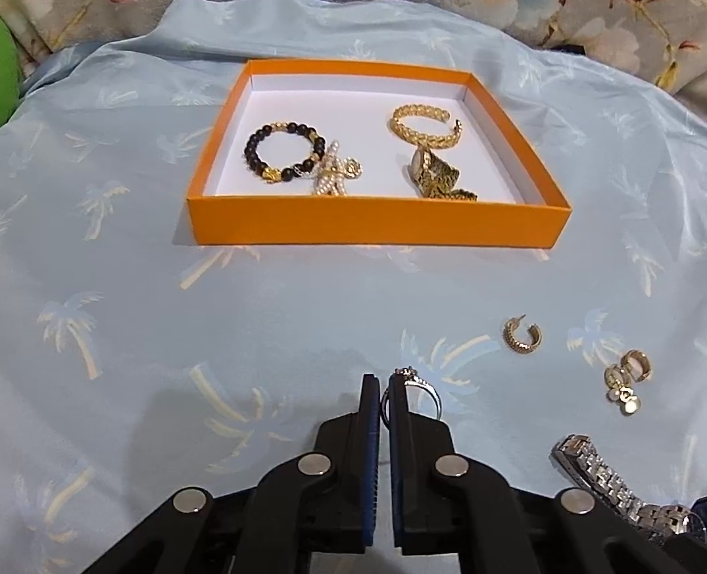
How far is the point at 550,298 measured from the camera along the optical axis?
7.71 inches

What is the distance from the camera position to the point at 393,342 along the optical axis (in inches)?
6.75

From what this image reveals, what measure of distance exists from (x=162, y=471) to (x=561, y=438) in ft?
0.516

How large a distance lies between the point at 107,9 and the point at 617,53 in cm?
69.2

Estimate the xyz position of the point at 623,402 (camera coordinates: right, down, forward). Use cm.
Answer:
(12.6, 5.6, 15.4)

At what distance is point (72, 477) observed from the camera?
11.5cm

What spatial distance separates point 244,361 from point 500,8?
0.498 m

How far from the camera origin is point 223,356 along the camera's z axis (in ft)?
0.524

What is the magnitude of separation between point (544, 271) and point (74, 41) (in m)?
0.573

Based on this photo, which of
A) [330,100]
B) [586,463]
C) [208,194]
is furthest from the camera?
[330,100]

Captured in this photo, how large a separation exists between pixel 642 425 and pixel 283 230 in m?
0.200

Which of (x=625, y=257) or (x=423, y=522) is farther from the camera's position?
(x=625, y=257)

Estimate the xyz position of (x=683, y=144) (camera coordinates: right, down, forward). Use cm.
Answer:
(44.4, -19.4, 38.6)

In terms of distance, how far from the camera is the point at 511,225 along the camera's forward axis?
20.6 cm

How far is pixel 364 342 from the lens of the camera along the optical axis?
0.170m

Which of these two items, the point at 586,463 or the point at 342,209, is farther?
the point at 342,209

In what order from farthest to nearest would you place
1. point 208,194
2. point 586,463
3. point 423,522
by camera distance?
point 208,194 → point 586,463 → point 423,522

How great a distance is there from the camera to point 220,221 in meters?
0.189

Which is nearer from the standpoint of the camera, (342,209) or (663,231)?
(342,209)

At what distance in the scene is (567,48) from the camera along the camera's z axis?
0.442 m

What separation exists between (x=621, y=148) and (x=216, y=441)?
41.0 centimetres

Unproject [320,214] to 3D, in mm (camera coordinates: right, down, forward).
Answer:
(-16, -35, 192)

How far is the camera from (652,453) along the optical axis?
136 mm
